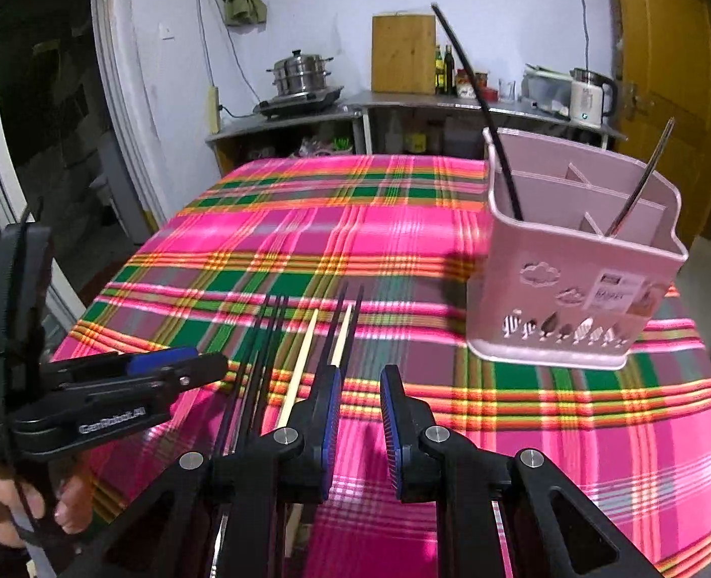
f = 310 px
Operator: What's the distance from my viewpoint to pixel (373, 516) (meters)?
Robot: around 0.137 m
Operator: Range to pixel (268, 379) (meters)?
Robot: around 0.215 m
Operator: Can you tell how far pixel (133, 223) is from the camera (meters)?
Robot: around 1.645 m
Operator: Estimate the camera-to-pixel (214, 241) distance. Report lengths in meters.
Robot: around 0.376 m
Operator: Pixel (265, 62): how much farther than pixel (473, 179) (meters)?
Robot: around 0.870 m
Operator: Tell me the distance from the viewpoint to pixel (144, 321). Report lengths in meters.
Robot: around 0.279 m
